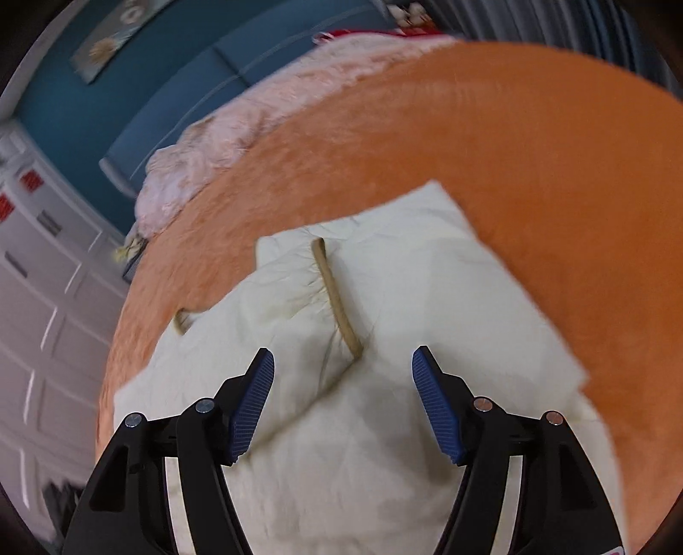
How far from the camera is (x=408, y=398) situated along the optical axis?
0.129m

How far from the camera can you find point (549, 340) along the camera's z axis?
3.84 inches

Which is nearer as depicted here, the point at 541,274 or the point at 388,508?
the point at 388,508

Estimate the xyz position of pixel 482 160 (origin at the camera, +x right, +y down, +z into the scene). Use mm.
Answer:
(150, -135, 231)

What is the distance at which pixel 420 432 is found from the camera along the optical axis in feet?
0.380

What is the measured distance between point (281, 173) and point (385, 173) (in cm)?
27.0

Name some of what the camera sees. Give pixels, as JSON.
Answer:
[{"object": "tan strip", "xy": [337, 299]}]

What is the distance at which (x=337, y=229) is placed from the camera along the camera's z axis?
0.766ft

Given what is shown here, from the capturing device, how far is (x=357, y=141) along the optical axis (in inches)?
15.82

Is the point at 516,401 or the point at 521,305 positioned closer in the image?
the point at 516,401

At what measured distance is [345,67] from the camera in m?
0.788

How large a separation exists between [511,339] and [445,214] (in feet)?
0.337

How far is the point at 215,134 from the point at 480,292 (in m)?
1.153

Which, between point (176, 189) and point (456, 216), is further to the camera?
point (176, 189)

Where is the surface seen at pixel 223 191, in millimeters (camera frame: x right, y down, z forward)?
(-354, -280, 687)

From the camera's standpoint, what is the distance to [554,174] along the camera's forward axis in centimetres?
17.3

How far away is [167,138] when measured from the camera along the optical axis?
1.045 metres

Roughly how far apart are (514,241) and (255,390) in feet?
0.639
